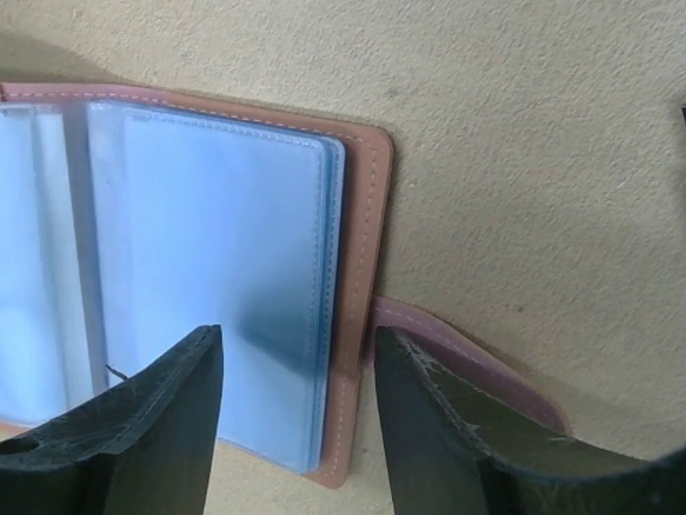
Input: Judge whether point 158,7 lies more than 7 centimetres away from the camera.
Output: Yes
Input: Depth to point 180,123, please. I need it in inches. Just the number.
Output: 5.6
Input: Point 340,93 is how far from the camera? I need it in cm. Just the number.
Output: 13.3
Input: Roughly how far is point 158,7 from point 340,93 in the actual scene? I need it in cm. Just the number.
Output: 5.0
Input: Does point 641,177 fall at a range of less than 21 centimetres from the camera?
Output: Yes
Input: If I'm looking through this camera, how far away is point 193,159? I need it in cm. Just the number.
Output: 14.4
